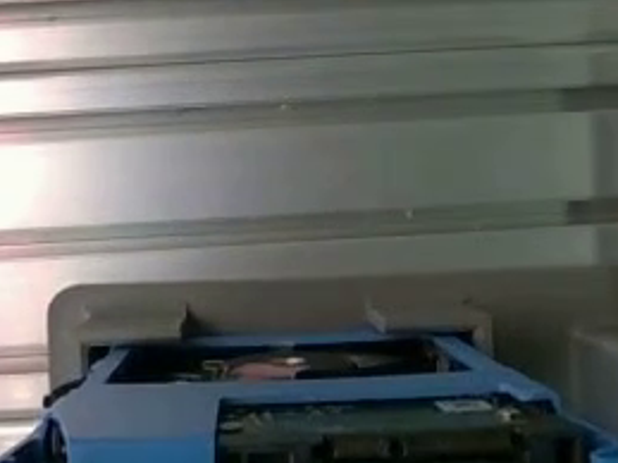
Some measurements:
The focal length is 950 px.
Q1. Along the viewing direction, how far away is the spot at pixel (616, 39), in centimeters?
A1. Looks like 33.3 cm.

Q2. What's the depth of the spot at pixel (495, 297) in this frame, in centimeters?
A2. It's roughly 32.8 cm from the lens.

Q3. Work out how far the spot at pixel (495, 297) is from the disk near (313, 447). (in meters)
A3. Around 0.167 m.

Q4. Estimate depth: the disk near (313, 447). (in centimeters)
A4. Depth: 17.4 cm.

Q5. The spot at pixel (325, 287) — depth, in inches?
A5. 12.8 in from the camera.

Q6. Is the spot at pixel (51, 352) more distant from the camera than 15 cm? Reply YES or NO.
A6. YES

